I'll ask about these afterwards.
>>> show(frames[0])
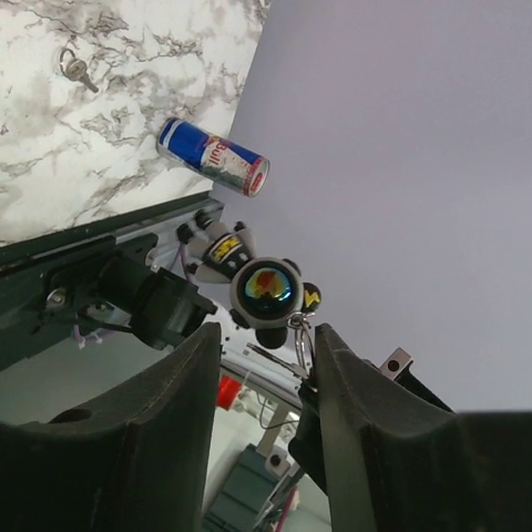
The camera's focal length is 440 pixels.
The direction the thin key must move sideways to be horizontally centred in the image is right.
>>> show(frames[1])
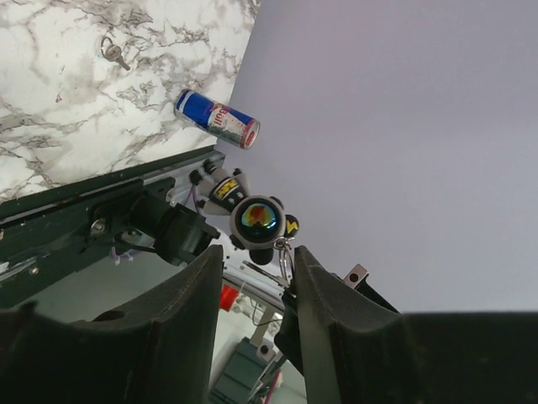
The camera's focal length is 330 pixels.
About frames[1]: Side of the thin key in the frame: left.
